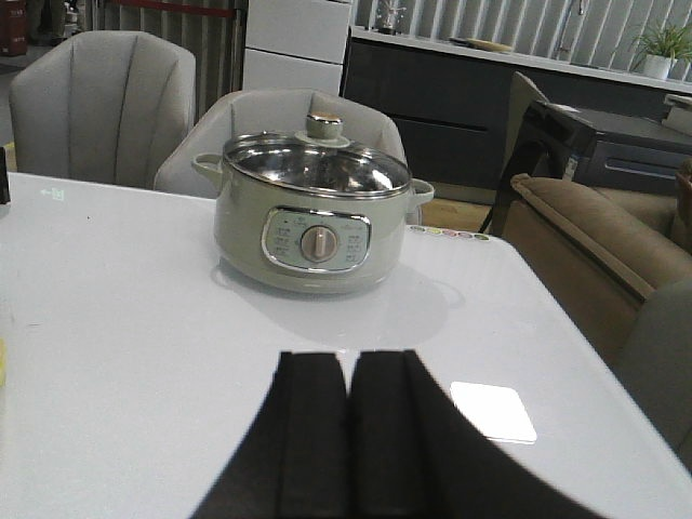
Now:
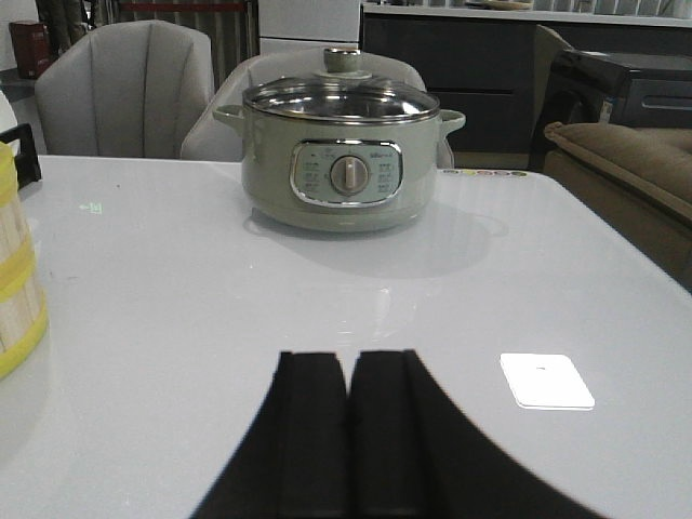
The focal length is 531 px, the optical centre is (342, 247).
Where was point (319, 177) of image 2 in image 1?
[290, 243]
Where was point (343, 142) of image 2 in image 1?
[315, 212]
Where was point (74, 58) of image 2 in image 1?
[53, 61]
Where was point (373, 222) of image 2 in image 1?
[338, 287]
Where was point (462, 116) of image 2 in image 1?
[432, 189]
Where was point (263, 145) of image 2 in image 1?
[238, 203]
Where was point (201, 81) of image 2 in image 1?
[182, 99]
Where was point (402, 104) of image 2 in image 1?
[377, 173]
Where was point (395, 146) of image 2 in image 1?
[365, 219]
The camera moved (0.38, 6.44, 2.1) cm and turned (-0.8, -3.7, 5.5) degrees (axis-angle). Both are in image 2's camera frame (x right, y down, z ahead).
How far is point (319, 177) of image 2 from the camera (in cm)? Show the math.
In image 1: (290, 243)
Lens distortion: small
Corrected for the turn = (290, 243) rotated by (0.8, 3.7, -5.5) degrees = (324, 239)
Parallax in y = 239 - 177 = 62 px
Pixels from centre = 239 - 247 = -8 px
Depth = (focal length × move down - pixels from centre × move ahead) / parallax = (531 × 6.44 - (-8) × 2.1) / 62 = (3419.64 - (-16.8)) / 62 = 3436.44 / 62 = 55.4 cm
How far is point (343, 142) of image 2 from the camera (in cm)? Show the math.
In image 1: (315, 212)
Lens distortion: small
Corrected for the turn = (315, 212) rotated by (0.8, 3.7, -5.5) degrees = (346, 206)
Parallax in y = 206 - 142 = 64 px
Pixels from centre = 206 - 247 = -41 px
Depth = (focal length × move down - pixels from centre × move ahead) / parallax = (531 × 6.44 - (-41) × 2.1) / 64 = (3419.64 - (-86.1)) / 64 = 3505.74 / 64 = 54.8 cm
